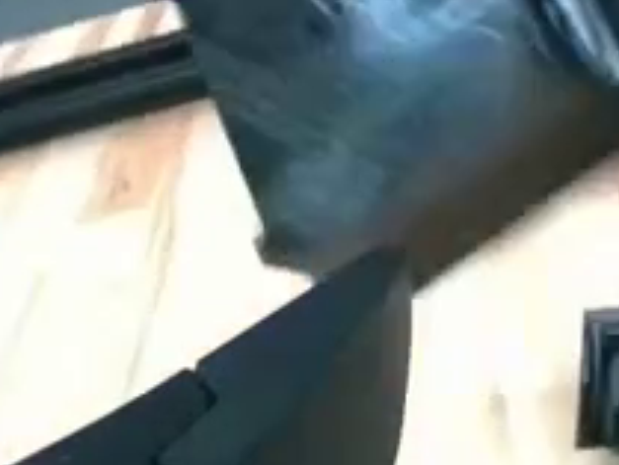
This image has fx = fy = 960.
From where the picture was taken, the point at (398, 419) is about 10 centimeters away.
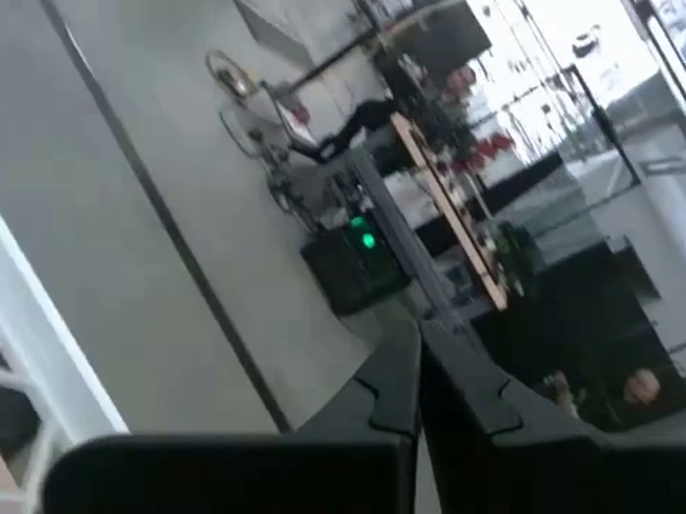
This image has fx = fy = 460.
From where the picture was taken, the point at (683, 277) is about 314 centimeters away.
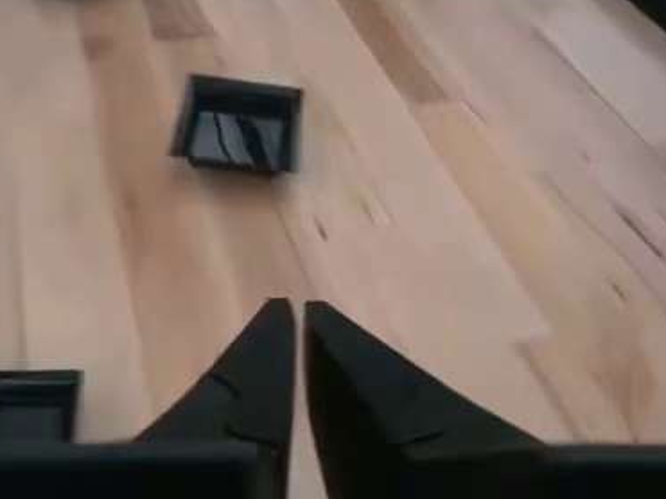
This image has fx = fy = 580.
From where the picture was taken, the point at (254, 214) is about 28 centimeters away.
